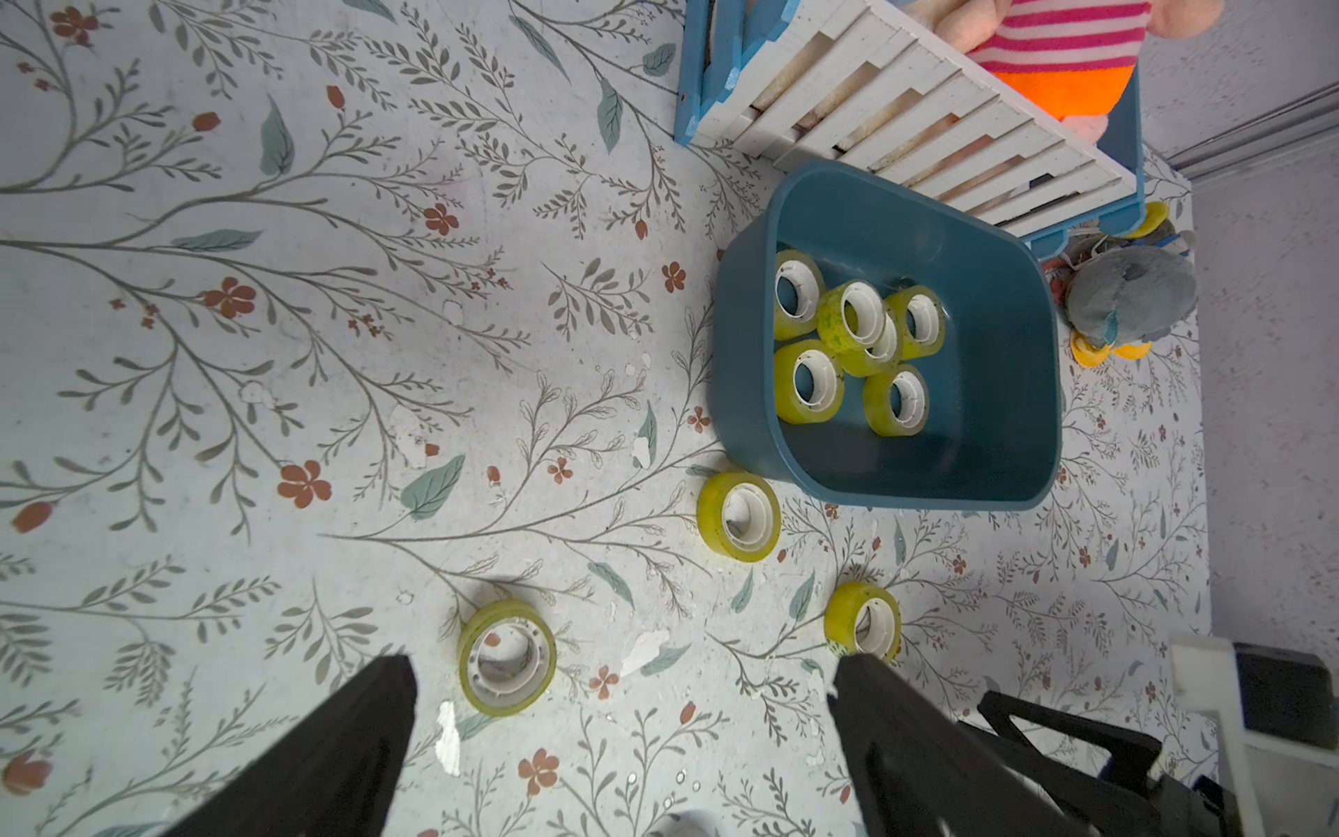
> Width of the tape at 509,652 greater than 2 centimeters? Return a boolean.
true
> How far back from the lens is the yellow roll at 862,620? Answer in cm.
roughly 32.2 centimeters
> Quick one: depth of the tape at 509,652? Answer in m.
roughly 0.226 meters
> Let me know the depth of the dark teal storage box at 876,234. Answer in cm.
roughly 30.1 centimeters
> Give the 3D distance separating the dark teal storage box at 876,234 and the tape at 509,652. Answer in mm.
roughly 314 millimeters
